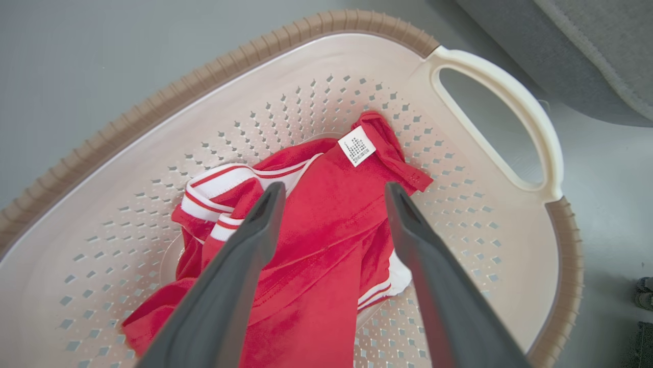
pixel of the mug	not in view
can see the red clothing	yes
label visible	yes
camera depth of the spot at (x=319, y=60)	0.16 meters
